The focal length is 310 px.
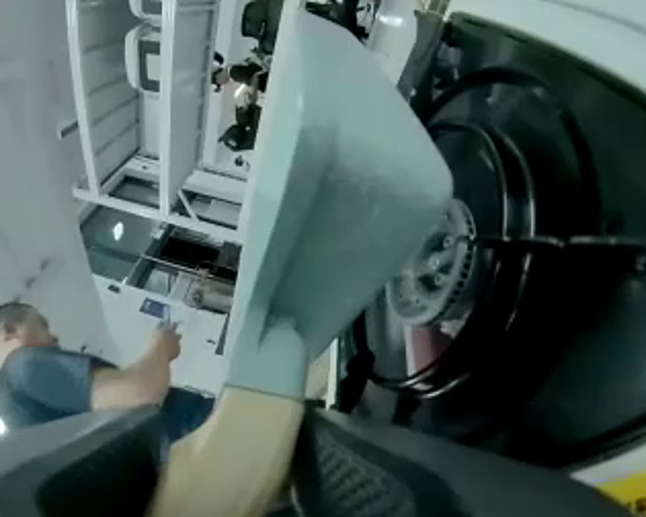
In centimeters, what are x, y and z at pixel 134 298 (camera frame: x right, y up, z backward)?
(-298.5, -66.4, -432.2)

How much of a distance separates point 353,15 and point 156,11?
4.962ft

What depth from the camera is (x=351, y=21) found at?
6.315 feet

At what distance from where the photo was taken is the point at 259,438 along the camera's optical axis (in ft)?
0.272

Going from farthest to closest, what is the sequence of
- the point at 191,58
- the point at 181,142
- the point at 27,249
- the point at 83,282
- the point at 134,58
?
1. the point at 83,282
2. the point at 27,249
3. the point at 181,142
4. the point at 191,58
5. the point at 134,58

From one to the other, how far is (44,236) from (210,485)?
3231 millimetres

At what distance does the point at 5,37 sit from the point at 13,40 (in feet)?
0.187

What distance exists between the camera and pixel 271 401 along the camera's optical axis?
88 millimetres

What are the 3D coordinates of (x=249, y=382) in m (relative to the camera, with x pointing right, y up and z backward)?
(-0.021, -0.038, -0.088)

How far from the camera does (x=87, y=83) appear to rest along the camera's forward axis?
3.223 feet

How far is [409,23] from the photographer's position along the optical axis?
936 millimetres

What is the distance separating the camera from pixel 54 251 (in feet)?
7.437

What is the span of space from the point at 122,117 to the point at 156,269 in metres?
4.394

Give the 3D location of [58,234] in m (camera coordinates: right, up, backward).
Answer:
(-2.449, 0.235, -2.216)

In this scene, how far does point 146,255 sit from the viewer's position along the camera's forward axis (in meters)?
5.211

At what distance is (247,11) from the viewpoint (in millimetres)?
1817

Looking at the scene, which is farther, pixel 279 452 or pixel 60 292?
pixel 60 292

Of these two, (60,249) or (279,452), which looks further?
(60,249)

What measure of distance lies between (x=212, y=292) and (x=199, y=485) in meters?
5.319

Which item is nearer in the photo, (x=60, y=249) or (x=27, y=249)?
(x=27, y=249)

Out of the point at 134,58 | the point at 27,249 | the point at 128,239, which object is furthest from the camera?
the point at 128,239

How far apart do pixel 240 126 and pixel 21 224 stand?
203.2 cm

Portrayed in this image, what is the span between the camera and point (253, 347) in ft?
0.299
